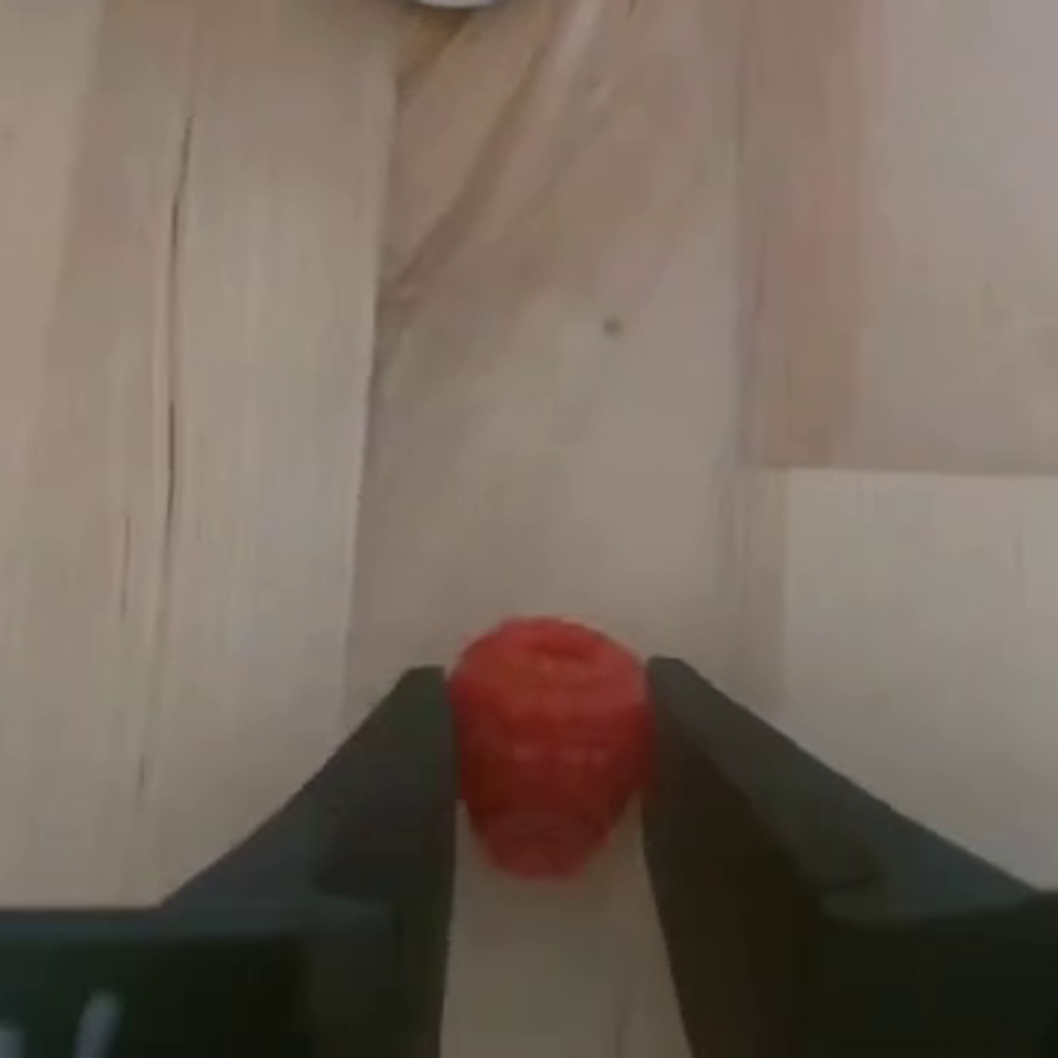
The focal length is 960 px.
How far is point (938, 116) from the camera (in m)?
0.116
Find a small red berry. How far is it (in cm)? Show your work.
Position in the image: (551, 733)
Opposite edges: (549, 618), (549, 877)
Apparent size = 877 − 618 = 259 px
True size ≈ 2.7 cm
Depth = focal length × true size / apparent size = 960 × 2.7 / 259 = 10.0 cm
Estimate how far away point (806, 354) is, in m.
0.113
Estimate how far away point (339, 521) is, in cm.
11.7
